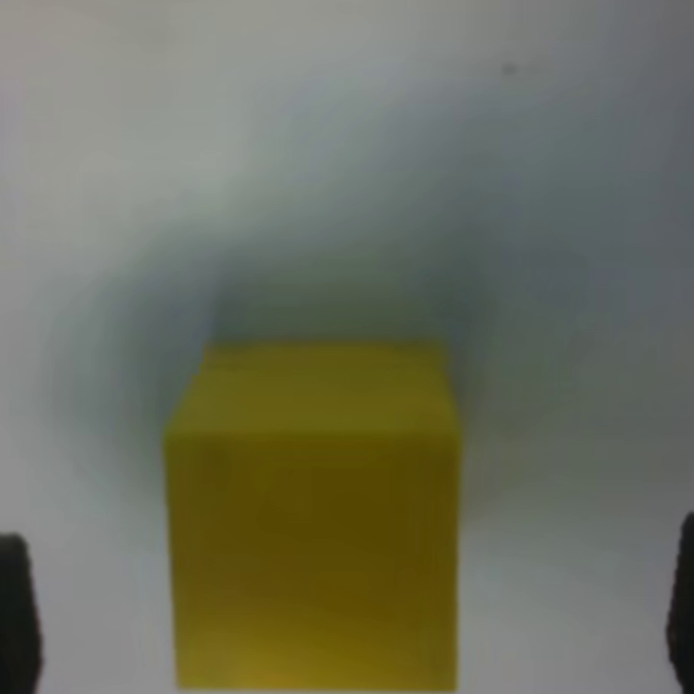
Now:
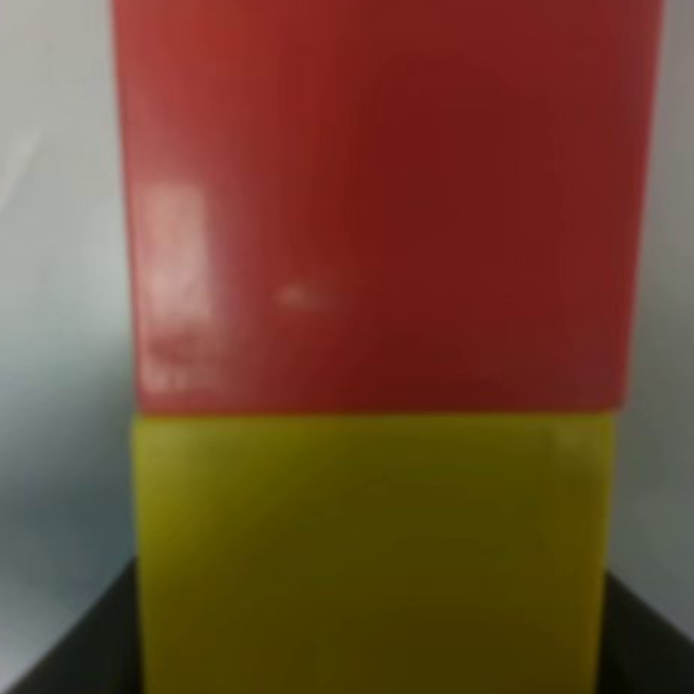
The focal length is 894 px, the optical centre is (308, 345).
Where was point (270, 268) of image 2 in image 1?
out of view
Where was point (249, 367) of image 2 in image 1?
out of view
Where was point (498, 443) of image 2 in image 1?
out of view
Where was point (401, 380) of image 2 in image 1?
out of view
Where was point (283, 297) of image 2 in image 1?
out of view
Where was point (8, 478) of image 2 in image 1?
out of view
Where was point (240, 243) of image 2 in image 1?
out of view
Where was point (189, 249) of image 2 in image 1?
out of view
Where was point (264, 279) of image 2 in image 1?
out of view
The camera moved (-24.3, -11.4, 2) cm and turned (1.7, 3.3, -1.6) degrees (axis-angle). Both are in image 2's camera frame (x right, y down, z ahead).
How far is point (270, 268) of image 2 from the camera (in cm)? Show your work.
In image 1: out of view, so can't triangulate
Estimated depth ≈ 8.2 cm
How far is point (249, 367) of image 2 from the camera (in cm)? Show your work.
In image 1: out of view, so can't triangulate
Estimated depth ≈ 8.4 cm
